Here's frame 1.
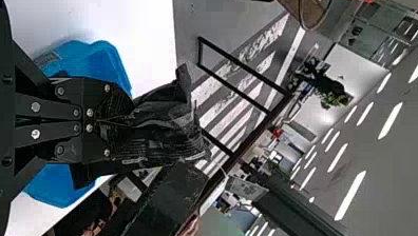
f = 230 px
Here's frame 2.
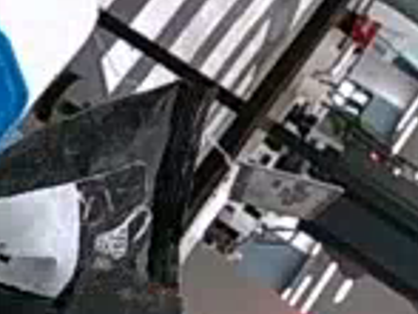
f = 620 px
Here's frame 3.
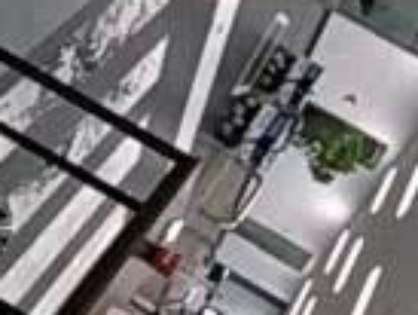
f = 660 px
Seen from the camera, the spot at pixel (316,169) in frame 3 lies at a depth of 981 centimetres.
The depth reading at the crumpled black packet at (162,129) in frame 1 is 18 centimetres.
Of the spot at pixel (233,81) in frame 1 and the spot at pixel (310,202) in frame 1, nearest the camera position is the spot at pixel (310,202) in frame 1.
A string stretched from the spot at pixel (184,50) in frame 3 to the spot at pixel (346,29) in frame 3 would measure 586 centimetres.
